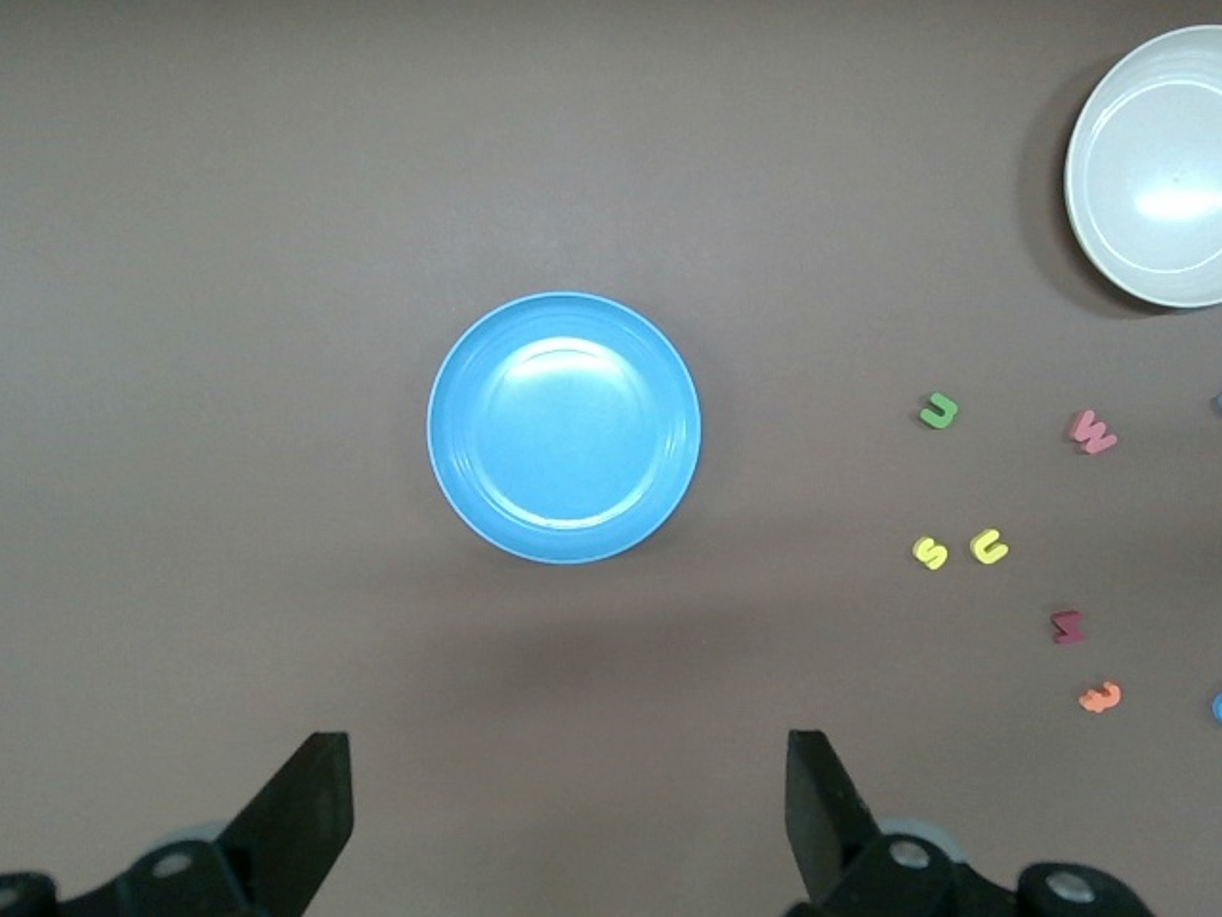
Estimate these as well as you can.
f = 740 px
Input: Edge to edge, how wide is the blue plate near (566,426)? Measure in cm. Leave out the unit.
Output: 19.9
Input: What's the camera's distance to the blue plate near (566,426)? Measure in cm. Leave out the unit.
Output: 55.3
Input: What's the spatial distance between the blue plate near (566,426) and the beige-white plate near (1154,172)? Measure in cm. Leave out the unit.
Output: 48.3
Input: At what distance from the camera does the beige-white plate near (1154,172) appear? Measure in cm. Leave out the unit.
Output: 55.4
